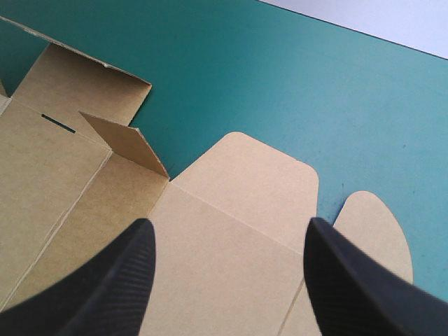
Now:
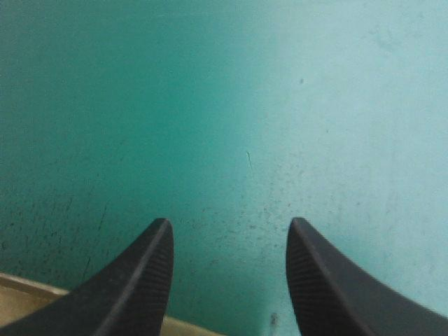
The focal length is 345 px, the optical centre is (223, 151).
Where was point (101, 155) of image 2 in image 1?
[209, 139]
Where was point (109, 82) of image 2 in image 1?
[232, 82]
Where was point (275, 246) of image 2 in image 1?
hidden
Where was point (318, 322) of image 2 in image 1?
on the gripper
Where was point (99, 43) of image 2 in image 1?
[232, 47]
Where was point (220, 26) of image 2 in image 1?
[343, 75]
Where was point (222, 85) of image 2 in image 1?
[332, 122]
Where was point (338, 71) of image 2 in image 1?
[431, 149]
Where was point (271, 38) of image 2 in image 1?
[384, 103]
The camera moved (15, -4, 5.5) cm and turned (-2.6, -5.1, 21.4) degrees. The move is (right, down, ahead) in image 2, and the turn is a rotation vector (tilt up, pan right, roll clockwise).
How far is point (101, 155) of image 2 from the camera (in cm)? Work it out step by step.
Same point in image 1: (209, 139)
Lens distortion: small
Without the rotation = (209, 139) rotated by (2.6, 5.1, -21.4) degrees = (233, 124)
Disparity in x = 233 − 101 = 132 px
Pixels from centre = 233 − 223 = 10 px
Depth = (focal length × move right − pixels from centre × move ahead) ÷ disparity = (345 × 15 − 10 × 5.5) ÷ 132 = (5175 − 55) ÷ 132 = 5120 ÷ 132 = 38.8 cm
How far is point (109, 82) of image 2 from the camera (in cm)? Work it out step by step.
Same point in image 1: (232, 82)
Lens distortion: small
Without the rotation = (232, 82) rotated by (2.6, 5.1, -21.4) degrees = (233, 61)
Disparity in x = 233 − 109 = 124 px
Pixels from centre = 233 − 223 = 10 px
Depth = (focal length × move right − pixels from centre × move ahead) ÷ disparity = (345 × 15 − 10 × 5.5) ÷ 124 = (5175 − 55) ÷ 124 = 5120 ÷ 124 = 41.3 cm
